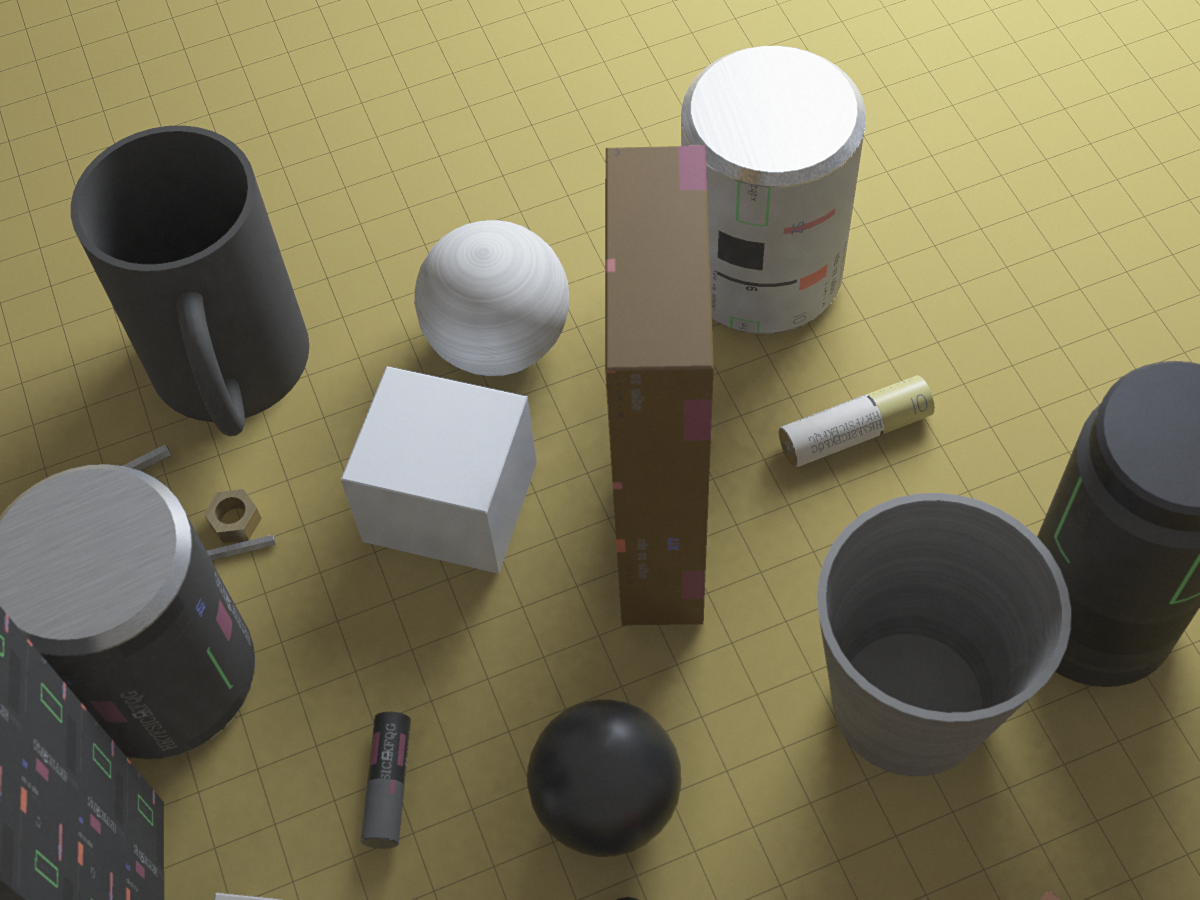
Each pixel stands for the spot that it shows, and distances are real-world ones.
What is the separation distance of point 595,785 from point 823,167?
254 millimetres

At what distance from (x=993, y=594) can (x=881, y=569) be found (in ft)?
0.14

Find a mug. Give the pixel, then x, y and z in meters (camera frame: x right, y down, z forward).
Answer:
(200, 294), at (-0.156, -0.061, 0.644)

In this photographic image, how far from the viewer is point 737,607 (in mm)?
667

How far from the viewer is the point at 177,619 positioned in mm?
570

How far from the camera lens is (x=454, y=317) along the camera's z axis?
2.231 ft

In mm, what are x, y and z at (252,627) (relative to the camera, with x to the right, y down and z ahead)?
(-142, 72, 671)

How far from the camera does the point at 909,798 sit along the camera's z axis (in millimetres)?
624

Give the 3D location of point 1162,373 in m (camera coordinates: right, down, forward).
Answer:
(0.187, -0.025, 0.546)

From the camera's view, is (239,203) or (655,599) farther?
(239,203)

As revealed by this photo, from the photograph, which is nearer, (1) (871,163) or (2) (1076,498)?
(2) (1076,498)

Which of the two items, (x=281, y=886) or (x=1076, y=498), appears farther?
(x=281, y=886)

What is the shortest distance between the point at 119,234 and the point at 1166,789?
473mm

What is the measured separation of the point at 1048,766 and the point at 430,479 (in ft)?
0.86

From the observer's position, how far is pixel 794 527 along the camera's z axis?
685mm

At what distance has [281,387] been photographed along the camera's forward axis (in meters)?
0.72

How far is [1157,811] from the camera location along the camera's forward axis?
0.62 m

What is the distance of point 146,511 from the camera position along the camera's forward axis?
57.4 cm
